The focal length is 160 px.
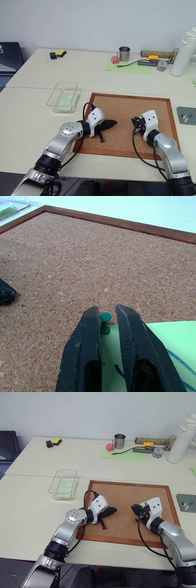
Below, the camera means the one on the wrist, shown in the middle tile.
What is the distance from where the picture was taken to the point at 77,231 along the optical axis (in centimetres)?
19.9

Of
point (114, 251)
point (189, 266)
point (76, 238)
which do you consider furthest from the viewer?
point (76, 238)

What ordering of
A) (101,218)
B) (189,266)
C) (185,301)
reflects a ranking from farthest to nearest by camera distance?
(101,218) → (189,266) → (185,301)

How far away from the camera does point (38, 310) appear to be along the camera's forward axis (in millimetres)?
117

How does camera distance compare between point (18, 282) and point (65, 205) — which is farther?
point (65, 205)

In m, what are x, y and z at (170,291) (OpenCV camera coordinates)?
(0.053, -0.002, 0.121)

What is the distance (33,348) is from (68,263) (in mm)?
85

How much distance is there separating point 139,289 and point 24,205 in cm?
29.9

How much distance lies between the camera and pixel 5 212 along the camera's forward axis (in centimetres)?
27.8

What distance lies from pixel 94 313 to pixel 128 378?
0.033 meters

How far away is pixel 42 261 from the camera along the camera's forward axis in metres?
0.159

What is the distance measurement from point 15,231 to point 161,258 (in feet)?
0.621

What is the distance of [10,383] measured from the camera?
8.4 cm

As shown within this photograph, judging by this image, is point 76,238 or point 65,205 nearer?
point 76,238

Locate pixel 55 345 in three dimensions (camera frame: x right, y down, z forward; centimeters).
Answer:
(-2.6, 3.1, 9.7)

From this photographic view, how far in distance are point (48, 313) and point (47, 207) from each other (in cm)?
21.5

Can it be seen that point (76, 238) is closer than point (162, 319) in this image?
No

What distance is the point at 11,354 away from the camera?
0.311ft

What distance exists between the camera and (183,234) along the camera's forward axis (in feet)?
0.562

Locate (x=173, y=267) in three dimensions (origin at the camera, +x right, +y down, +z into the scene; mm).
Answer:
(64, -23, 139)

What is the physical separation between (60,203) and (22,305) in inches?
8.75

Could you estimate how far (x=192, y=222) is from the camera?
7.73 inches

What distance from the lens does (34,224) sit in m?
0.225
